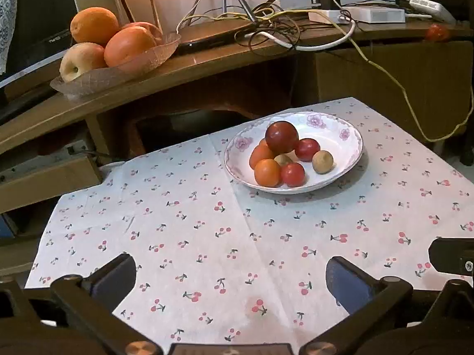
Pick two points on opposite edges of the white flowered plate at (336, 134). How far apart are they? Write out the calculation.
Real size ≈ 17.9 cm
Opposite edges: (224, 164), (362, 142)
Size in the image = √((362 − 224)² + (164 − 142)²) = 140 px
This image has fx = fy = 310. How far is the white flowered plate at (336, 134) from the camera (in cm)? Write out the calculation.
Distance = focal length × real size ÷ size in the image = 310 × 17.9 ÷ 140 = 39.6 cm
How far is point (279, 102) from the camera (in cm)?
62.9
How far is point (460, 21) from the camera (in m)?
0.57
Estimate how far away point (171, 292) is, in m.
0.29
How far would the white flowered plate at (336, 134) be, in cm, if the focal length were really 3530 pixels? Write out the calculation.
Distance = focal length × real size ÷ size in the image = 3530 × 17.9 ÷ 140 = 451.3 cm
